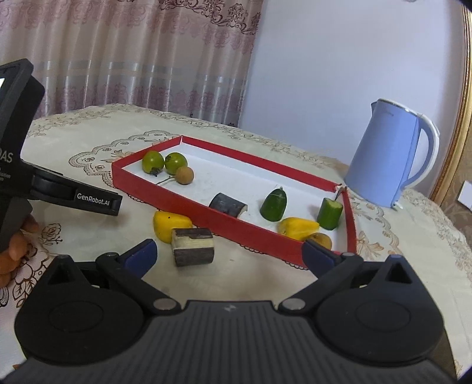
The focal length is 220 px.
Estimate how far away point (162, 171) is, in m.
0.341
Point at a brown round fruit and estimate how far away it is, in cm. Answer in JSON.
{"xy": [184, 175], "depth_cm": 30.6}
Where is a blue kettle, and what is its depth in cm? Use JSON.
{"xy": [377, 175], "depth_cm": 40.6}
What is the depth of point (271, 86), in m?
1.253
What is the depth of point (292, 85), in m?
1.172
